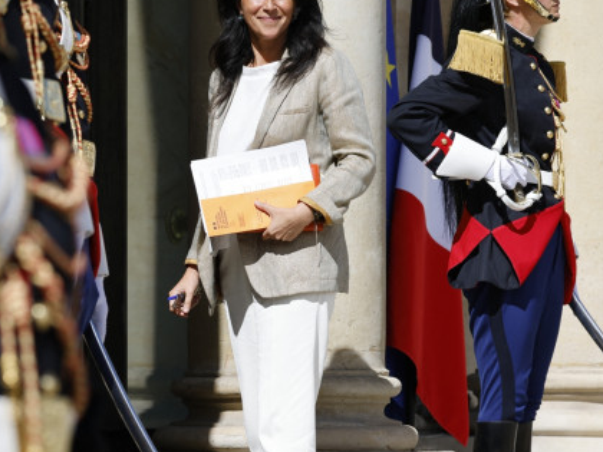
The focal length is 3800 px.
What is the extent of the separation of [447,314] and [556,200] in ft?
8.33

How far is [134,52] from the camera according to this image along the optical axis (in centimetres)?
1384

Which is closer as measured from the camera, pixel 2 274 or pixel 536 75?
pixel 2 274

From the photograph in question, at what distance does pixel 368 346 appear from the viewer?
12.7 metres

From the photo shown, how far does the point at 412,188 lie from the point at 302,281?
3.99 m

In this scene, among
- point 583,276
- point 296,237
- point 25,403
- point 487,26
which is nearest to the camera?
point 25,403

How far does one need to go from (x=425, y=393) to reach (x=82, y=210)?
1142 centimetres

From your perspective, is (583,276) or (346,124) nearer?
(346,124)

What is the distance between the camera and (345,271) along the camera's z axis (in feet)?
34.4

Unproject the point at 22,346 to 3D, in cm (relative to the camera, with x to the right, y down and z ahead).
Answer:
(-17, 7, 229)

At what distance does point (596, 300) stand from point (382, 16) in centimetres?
373

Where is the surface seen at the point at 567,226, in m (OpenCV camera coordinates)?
(0.84, 0.00, 11.96)

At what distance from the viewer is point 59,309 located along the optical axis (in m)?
2.37

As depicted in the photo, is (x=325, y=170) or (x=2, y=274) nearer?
(x=2, y=274)

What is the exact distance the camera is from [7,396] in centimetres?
225

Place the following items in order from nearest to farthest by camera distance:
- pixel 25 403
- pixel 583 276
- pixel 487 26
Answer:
1. pixel 25 403
2. pixel 487 26
3. pixel 583 276

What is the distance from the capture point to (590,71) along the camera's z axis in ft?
53.1

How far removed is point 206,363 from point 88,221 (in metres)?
9.26

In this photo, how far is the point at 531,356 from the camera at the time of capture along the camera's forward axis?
11662mm

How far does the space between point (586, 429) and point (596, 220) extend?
111 cm

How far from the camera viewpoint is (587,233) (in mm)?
16235

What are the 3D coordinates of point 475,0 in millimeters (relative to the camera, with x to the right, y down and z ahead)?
(554, -716, 12078)

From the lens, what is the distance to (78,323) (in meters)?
2.72
